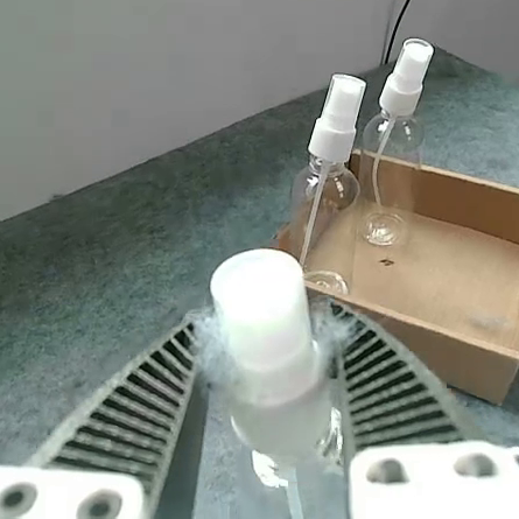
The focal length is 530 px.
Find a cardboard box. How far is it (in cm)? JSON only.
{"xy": [458, 294], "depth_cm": 35.8}
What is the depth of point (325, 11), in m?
0.550
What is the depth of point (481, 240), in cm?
39.7
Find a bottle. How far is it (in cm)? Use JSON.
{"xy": [325, 189], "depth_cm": 30.0}
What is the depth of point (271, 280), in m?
0.104
